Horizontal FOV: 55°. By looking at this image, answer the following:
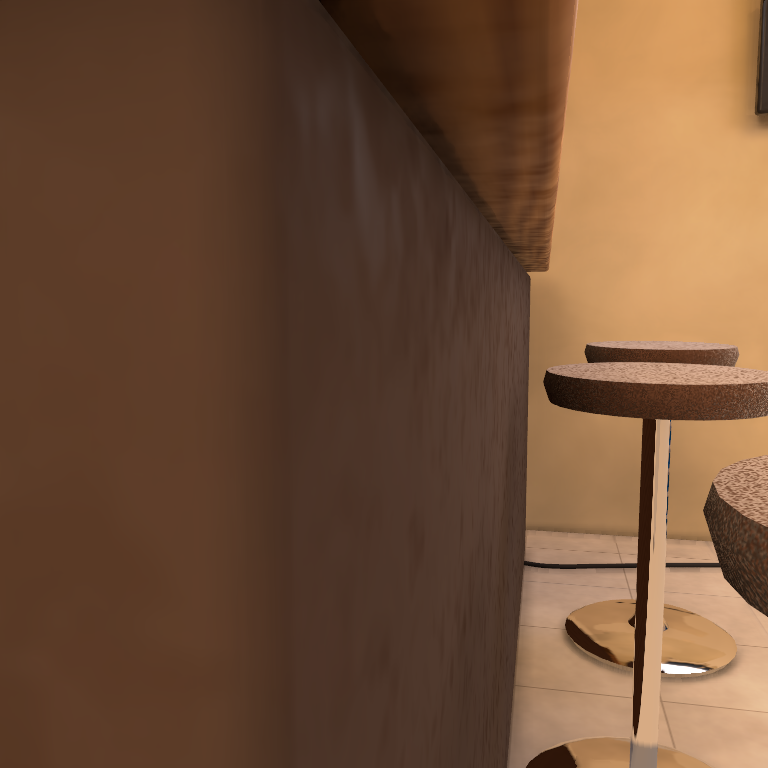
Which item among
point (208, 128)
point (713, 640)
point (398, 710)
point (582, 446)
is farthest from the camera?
point (582, 446)

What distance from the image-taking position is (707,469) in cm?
264.5

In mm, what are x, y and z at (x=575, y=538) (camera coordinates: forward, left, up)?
(2711, -706, -569)

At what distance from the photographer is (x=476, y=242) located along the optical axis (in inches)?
21.63

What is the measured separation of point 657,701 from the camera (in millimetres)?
1215

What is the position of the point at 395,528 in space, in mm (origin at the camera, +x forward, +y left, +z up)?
(267, -4, -52)

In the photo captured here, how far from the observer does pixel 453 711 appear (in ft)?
1.530

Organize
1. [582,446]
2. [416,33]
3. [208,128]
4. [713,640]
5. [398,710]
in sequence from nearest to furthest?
[208,128]
[416,33]
[398,710]
[713,640]
[582,446]

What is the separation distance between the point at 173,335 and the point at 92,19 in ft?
0.199

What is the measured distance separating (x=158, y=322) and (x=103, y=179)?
0.029 metres

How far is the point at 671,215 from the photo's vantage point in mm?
2574

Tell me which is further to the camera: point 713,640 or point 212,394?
point 713,640

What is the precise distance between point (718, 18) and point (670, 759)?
7.546 ft

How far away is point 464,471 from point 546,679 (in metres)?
1.402

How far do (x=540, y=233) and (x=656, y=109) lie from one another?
185.9 centimetres

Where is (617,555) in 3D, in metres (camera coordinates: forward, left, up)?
(2.531, -0.804, -0.590)

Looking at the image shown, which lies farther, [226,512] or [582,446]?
[582,446]

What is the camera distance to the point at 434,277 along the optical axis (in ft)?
1.138

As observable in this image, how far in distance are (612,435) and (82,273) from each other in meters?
2.720

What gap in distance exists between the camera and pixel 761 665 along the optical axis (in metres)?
1.773

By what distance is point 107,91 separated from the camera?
0.456 ft

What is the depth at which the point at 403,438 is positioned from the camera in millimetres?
278

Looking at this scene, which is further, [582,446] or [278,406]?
[582,446]
